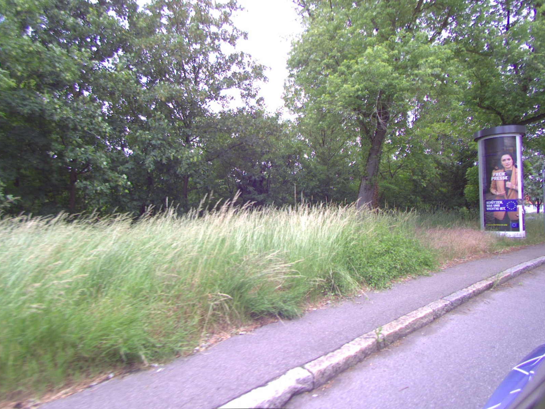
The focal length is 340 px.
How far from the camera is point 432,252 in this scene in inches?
309

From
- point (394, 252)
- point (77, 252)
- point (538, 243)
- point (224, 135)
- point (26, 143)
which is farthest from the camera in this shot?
point (224, 135)

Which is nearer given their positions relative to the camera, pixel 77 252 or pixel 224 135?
pixel 77 252

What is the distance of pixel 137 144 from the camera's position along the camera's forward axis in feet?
41.4

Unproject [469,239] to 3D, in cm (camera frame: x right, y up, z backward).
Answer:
(528, -91, -945)

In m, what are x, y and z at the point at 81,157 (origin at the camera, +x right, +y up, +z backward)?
(-6.03, 1.41, -10.34)

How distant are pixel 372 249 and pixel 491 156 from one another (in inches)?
372

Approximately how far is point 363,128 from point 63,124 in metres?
10.9

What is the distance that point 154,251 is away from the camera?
5500 millimetres

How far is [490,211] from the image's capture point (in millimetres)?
13078

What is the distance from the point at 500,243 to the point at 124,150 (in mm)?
14208

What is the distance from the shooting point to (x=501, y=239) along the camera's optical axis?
1221 cm

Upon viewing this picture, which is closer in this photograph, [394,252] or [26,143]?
[394,252]

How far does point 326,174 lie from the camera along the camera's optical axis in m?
23.3

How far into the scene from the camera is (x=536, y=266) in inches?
319

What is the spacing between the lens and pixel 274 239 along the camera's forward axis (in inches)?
236

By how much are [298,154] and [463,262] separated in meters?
17.7

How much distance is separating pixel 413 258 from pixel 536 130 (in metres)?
15.5

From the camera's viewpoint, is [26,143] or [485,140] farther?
[485,140]

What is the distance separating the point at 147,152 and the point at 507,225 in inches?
526

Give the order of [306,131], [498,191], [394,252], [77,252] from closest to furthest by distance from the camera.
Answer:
[77,252], [394,252], [498,191], [306,131]

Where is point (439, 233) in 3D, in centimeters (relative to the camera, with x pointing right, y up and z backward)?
(469, -79, -982)

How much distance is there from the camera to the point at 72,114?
10.1 m
